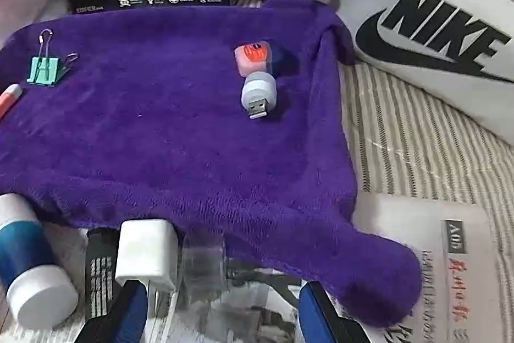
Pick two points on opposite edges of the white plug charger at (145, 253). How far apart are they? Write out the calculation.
True size ≈ 2.9 cm
Edge pixels: (118, 251), (179, 257)
Size in pixels = sqrt((179 - 118)^2 + (257 - 251)^2) = 61 px
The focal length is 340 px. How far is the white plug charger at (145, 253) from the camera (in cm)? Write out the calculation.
Depth = focal length * true size / size in pixels = 340 * 2.9 / 61 = 16.2 cm
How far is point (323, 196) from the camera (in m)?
0.144
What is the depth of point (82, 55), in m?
0.299
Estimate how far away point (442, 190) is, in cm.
18.6
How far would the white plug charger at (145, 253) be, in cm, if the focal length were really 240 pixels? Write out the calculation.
Depth = focal length * true size / size in pixels = 240 * 2.9 / 61 = 11.4 cm
